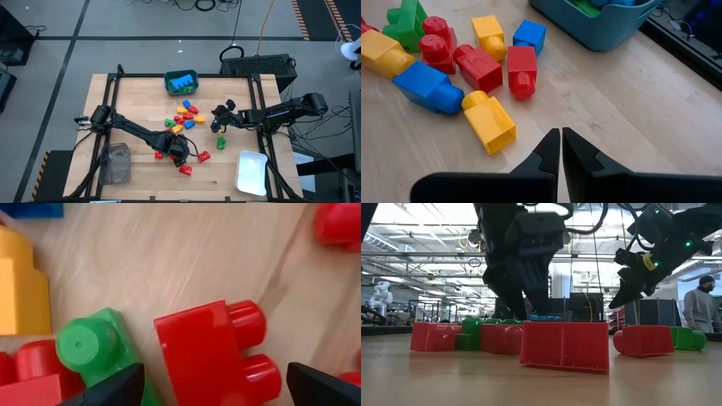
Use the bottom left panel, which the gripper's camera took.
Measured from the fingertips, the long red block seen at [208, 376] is 7 mm away.
